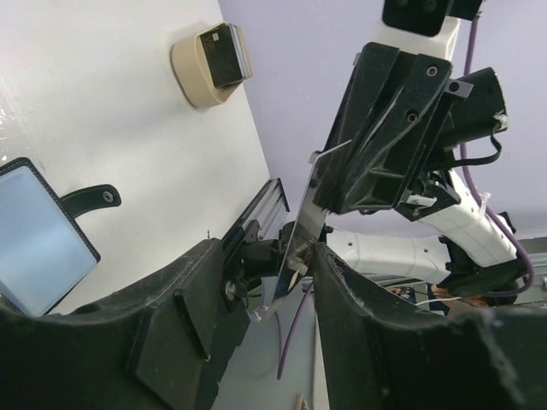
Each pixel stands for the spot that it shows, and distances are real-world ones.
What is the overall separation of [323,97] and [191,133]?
36.4cm

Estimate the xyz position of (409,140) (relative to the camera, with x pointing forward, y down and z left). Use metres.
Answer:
(0.206, -0.042, -0.083)

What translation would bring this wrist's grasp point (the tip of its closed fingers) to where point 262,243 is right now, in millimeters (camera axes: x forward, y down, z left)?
(420, 43, 18)

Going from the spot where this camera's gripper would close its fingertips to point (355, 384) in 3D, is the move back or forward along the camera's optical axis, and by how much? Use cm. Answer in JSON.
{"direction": "back", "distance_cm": 8.1}

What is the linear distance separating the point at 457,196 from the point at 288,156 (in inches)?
19.93

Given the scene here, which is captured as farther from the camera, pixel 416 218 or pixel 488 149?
pixel 488 149

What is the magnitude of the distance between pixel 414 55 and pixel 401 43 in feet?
0.043

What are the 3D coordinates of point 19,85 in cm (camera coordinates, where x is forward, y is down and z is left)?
(25.9, -9.7, 20.2)

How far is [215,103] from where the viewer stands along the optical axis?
504 millimetres

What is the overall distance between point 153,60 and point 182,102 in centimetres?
6.8

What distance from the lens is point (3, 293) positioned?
0.706ft

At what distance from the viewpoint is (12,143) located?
24.7 cm

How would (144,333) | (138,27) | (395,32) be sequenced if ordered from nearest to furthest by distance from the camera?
(144,333)
(395,32)
(138,27)

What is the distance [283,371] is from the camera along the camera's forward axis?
691mm

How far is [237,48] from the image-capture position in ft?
1.805

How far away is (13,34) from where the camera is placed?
262 millimetres

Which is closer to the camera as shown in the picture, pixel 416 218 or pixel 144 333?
pixel 144 333

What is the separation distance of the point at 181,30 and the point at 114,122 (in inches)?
9.63

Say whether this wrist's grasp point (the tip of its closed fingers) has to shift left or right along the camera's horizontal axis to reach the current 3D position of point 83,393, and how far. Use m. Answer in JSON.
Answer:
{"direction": "left", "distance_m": 0.025}

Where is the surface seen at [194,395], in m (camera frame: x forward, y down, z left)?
(0.104, 0.059, 0.026)

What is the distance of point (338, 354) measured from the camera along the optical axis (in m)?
0.086

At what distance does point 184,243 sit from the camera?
43.8cm

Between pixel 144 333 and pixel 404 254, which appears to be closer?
pixel 144 333

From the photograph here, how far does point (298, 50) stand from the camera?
0.709 metres

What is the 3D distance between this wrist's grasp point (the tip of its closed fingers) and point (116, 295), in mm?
75

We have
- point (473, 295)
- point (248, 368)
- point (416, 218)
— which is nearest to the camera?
point (416, 218)

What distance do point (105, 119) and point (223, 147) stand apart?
0.262m
